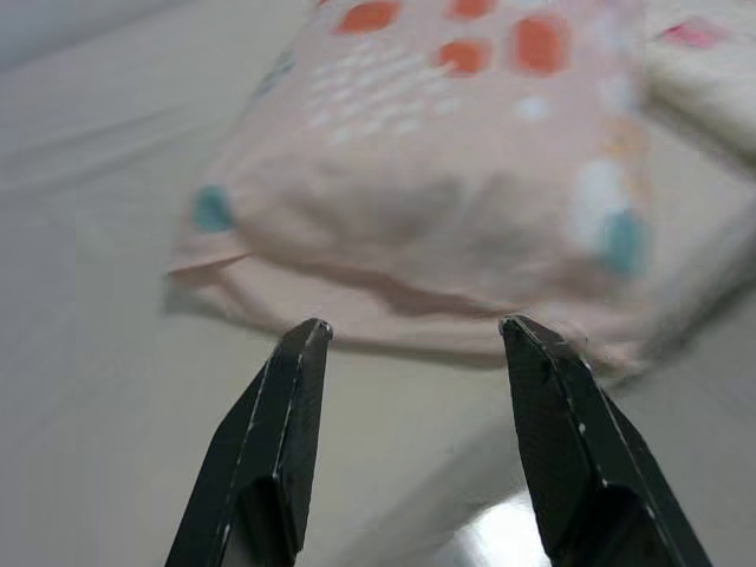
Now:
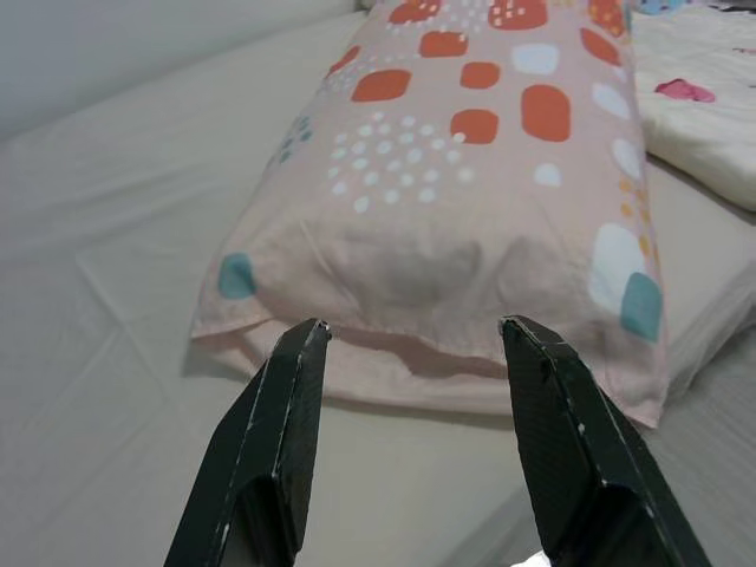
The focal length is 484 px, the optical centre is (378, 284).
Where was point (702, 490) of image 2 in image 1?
[683, 448]
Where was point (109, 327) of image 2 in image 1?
[89, 266]
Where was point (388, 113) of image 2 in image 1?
[372, 45]
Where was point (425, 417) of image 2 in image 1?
[403, 356]
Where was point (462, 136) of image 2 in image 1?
[447, 67]
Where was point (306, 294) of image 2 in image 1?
[283, 229]
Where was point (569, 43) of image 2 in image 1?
out of view
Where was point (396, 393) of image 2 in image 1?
[373, 331]
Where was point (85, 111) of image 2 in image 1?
[68, 50]
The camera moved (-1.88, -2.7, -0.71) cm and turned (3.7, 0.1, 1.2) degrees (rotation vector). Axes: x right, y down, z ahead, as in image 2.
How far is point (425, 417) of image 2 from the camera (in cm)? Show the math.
In image 1: (403, 356)
Lens distortion: small
With the camera's turn undone = (403, 356) rotated by (-3.7, -0.1, -1.2) degrees = (404, 388)
Parallax in y = 388 − 417 = -29 px
Pixels from centre = 388 − 284 = 104 px
Depth = (focal length × move down − pixels from centre × move ahead) / parallax = (484 × (-2.7) − 104 × (-0.71)) / (-29) = (-1306.8 − (-73.84)) / (-29) = -1232.96 / (-29) = 42.5 cm
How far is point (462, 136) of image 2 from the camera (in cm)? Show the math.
In image 1: (447, 67)
Lens distortion: small
With the camera's turn undone = (447, 67) rotated by (-3.7, -0.1, -1.2) degrees = (440, 102)
Parallax in y = 102 − 136 = -34 px
Pixels from centre = 102 − 284 = -182 px
Depth = (focal length × move down − pixels from centre × move ahead) / parallax = (484 × (-2.7) − (-182) × (-0.71)) / (-34) = (-1306.8 − 129.22) / (-34) = -1436.02 / (-34) = 42.2 cm
